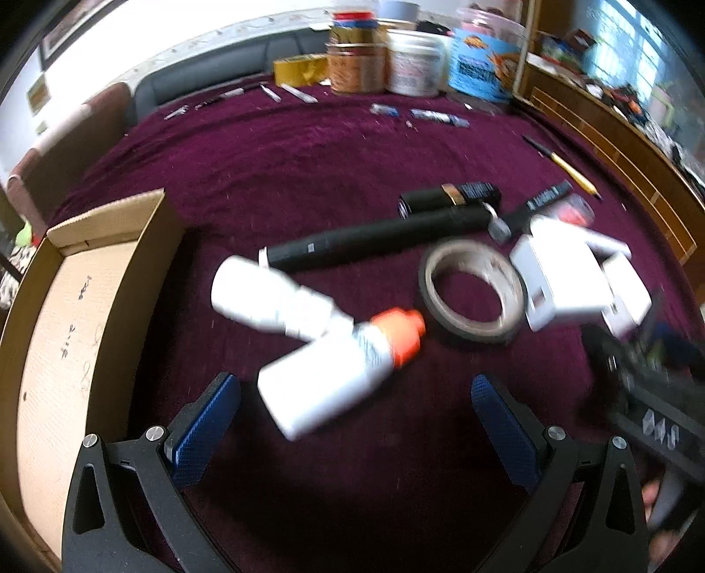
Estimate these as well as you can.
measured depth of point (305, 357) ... 9.2 centimeters
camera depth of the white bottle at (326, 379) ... 8.7 centimeters
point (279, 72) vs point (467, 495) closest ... Point (467, 495)
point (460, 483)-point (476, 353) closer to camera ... Point (460, 483)
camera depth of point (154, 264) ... 12.4 centimeters
